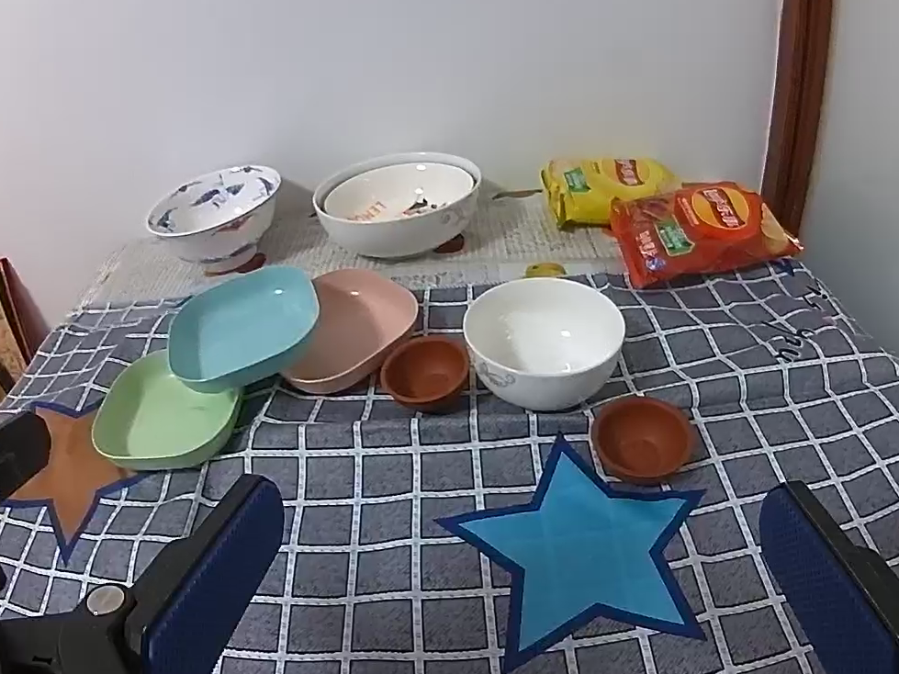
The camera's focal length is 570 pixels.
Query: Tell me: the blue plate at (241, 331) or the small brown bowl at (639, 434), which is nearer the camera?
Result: small brown bowl
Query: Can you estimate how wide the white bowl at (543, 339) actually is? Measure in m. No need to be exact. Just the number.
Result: 0.12
